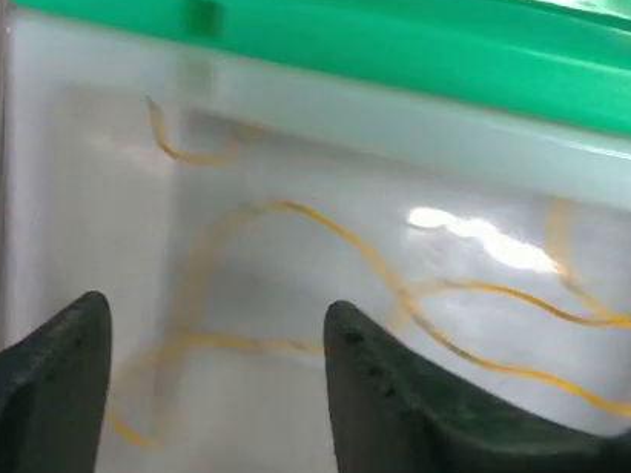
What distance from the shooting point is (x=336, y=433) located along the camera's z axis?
0.14 meters

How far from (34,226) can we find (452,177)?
136mm

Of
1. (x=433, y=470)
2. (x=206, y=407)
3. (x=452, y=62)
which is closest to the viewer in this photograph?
(x=433, y=470)

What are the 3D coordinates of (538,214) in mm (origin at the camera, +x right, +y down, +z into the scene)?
(59, -6, 189)

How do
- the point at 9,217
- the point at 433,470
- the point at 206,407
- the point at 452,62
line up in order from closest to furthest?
the point at 433,470 < the point at 452,62 < the point at 206,407 < the point at 9,217

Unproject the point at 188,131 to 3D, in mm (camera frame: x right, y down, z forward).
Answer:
(-38, -31, 193)

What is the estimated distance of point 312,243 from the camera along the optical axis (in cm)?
20.2

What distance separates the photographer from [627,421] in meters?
0.21

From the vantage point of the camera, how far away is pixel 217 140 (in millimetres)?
193

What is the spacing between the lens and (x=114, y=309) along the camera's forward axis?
8.81 inches

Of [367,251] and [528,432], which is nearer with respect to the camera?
[528,432]

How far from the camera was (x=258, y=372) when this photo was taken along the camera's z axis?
0.701 ft

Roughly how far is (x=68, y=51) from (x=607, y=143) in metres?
0.09

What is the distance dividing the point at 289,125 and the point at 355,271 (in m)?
0.10

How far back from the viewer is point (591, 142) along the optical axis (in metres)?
0.10

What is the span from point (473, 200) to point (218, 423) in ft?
0.31

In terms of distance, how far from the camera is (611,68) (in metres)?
0.10

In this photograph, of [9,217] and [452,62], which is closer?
[452,62]

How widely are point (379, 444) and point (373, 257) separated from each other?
0.11 metres

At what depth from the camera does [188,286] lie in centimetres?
21.5

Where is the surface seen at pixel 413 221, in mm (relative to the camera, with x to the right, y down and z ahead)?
(27, -4, 195)

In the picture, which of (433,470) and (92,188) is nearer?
(433,470)

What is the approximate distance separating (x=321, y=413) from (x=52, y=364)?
12.0cm
